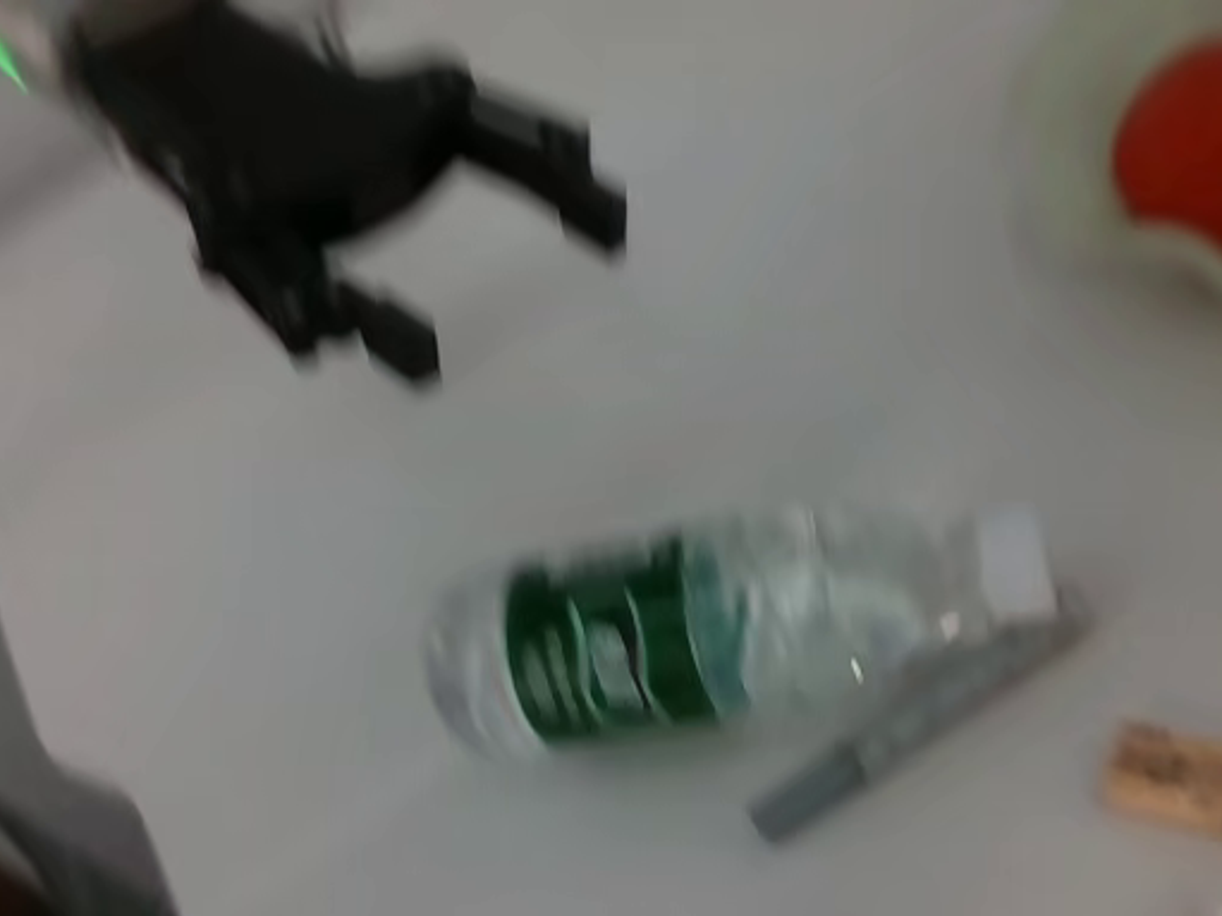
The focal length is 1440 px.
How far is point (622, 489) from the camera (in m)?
0.505
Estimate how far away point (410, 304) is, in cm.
61.0
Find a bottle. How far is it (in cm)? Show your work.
Pixel: (711, 623)
Endpoints: (428, 679), (1042, 556)
Apparent size = sqrt((1042 - 428)**2 + (679 - 556)**2) = 626 px
True size ~ 17.6 cm
Distance = focal length * true size / apparent size = 1440 * 17.6 / 626 = 40.5 cm
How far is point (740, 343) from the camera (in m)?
0.530
